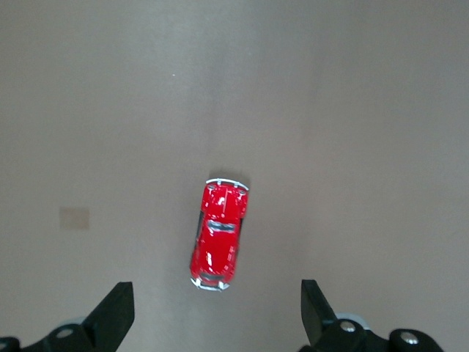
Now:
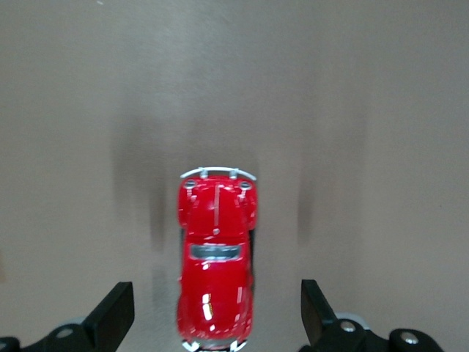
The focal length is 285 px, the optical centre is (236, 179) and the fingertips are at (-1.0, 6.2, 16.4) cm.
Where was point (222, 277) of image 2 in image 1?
[221, 242]
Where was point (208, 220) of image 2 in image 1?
[219, 209]
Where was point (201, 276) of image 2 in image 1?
[211, 239]
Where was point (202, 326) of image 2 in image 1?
[205, 269]
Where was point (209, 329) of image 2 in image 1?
[209, 272]
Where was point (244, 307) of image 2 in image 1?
[230, 262]
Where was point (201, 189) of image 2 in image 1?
[217, 191]
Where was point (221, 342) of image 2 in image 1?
[216, 279]
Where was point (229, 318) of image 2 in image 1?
[221, 267]
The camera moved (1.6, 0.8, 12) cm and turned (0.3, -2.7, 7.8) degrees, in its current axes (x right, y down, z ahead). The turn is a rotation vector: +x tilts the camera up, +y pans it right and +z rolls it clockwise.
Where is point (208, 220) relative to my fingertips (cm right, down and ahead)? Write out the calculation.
In image 1: (219, 209)
Lens distortion: small
Without the rotation = (219, 209) rotated by (-0.3, 2.7, -7.8) degrees = (237, 212)
Disparity in x = 237 - 208 = 29 px
Pixels from centre = 237 - 236 = 1 px
Depth = (focal length · move right - pixels from centre · move ahead) / disparity = (285 · 1.6 - 1 · 12) / 29 = (456 - 12) / 29 = 444 / 29 = 15.3 cm
Right of the camera = (x - centre x) · depth / focal length = (208 - 236) · 15.3 / 285 = -1.5 cm
Down from the camera = (y - centre y) · depth / focal length = (220 - 179) · 15.3 / 285 = 2.2 cm
Offset = (right, down, depth) - fingertips = (-1.5, 2.2, 15.3) - (-1.0, 6.2, 16.4) = (-0.5, -4.0, -1.1) cm
If I closed now, would that point be between the fingertips? no
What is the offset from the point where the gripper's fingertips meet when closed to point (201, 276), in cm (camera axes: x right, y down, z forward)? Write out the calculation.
In image 1: (211, 239)
Lens distortion: small
Without the rotation = (211, 239) rotated by (-0.3, 2.7, -7.8) degrees = (233, 242)
Disparity in y = 242 - 276 = -34 px
Pixels from centre = 242 - 179 = 63 px
Depth = (focal length · move down - pixels from centre · move ahead) / disparity = (285 · 0.8 - 63 · 12) / (-34) = (228 - 756) / (-34) = -528 / (-34) = 15.5 cm
Right of the camera = (x - centre x) · depth / focal length = (201 - 236) · 15.5 / 285 = -1.9 cm
Down from the camera = (y - centre y) · depth / focal length = (276 - 179) · 15.5 / 285 = 5.3 cm
Offset = (right, down, depth) - fingertips = (-1.9, 5.3, 15.5) - (-1.0, 6.2, 16.4) = (-0.9, -0.9, -0.9) cm
If I closed now, would that point be between the fingertips? maybe
